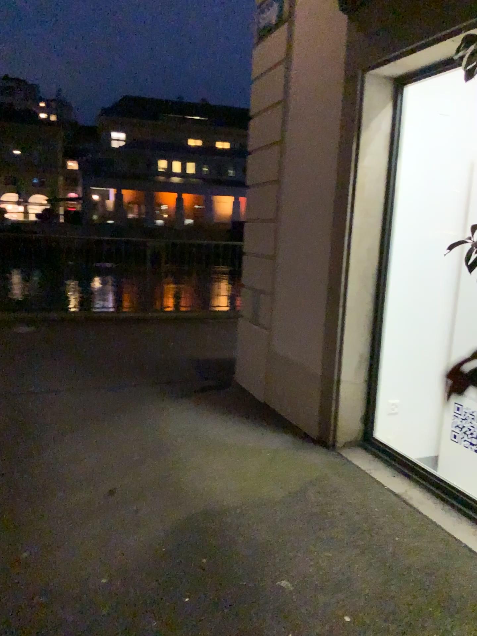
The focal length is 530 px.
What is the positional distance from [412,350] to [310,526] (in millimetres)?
1482

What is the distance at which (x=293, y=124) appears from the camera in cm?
361

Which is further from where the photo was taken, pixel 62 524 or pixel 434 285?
pixel 434 285

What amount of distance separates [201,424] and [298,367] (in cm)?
76

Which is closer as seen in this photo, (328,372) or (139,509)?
(139,509)

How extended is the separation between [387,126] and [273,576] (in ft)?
7.79

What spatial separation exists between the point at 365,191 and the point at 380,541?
1.84 meters

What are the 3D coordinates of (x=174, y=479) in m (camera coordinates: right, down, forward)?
(-0.34, 0.89, 2.81)

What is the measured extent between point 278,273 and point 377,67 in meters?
1.58

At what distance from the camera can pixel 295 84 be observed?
11.9 ft

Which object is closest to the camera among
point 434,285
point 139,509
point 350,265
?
point 139,509

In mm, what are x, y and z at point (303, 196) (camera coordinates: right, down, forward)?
(431, -755, 3477)

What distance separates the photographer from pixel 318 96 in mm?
3326

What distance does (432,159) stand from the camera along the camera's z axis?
127 inches

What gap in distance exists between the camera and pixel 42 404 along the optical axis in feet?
12.6

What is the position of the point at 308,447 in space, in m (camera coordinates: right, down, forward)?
(0.43, 0.84, 3.25)

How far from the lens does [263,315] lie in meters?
4.03

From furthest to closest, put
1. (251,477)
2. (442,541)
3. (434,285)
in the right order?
(434,285)
(251,477)
(442,541)

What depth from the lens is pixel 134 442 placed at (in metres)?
3.26

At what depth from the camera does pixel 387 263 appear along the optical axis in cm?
318

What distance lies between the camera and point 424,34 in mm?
2484

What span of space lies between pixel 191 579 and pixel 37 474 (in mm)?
1228

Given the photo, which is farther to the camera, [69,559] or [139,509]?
[139,509]
